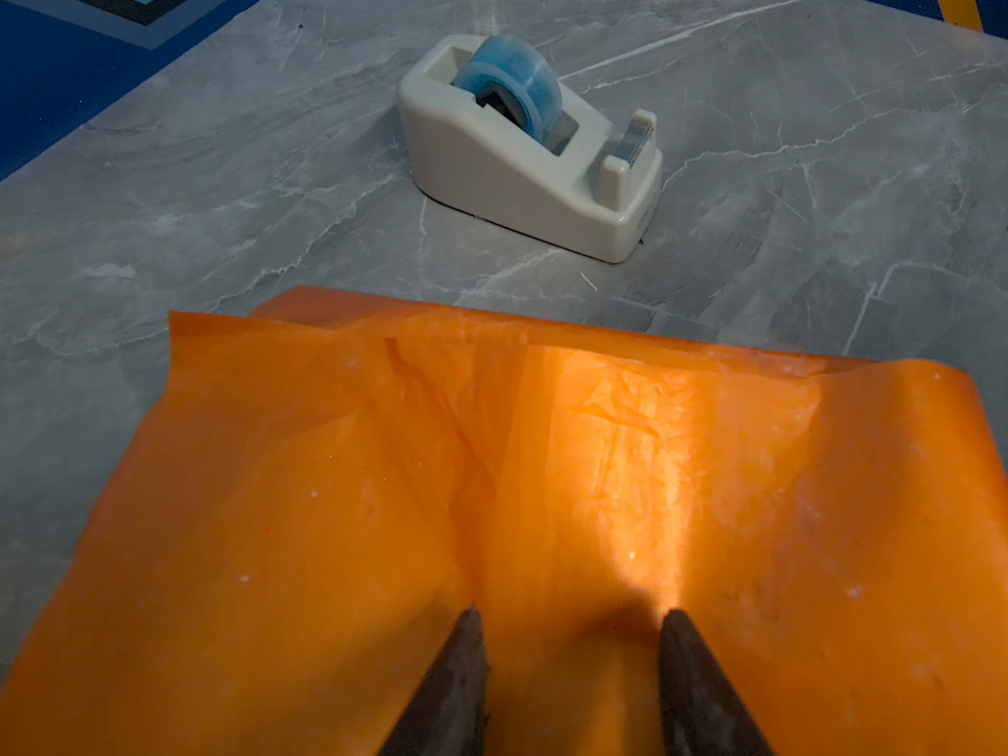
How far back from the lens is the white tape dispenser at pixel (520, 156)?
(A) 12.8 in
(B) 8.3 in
B
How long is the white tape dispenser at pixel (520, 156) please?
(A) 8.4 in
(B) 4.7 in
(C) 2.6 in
B
